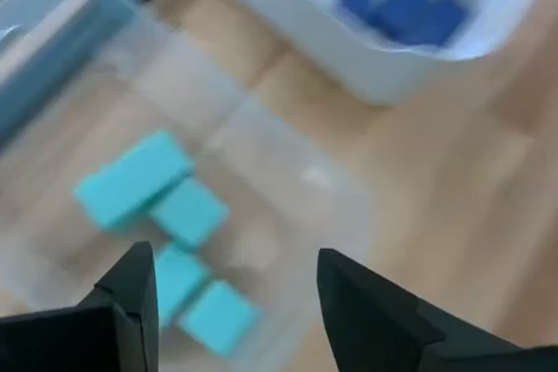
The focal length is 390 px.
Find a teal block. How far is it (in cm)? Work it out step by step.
Position in the image: (116, 191)
Edge pixels: (88, 216), (177, 144)
Span in the image = sqrt((177 - 88)**2 + (216 - 144)**2) = 114 px
Physical span ~ 6.1 cm
Distance from the camera = focal length * physical span / span in the image = 390 * 6.1 / 114 = 20.9 cm
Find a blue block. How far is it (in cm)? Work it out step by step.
Position in the image: (219, 318)
Edge pixels: (201, 342), (239, 293)
Span in the image = sqrt((239 - 201)**2 + (342 - 293)**2) = 62 px
Physical span ~ 3.2 cm
Distance from the camera = focal length * physical span / span in the image = 390 * 3.2 / 62 = 20.1 cm
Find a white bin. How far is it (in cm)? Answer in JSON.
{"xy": [381, 71], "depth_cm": 23.3}
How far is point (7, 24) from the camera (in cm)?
18.1
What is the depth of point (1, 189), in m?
0.234
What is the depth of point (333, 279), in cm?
9.0
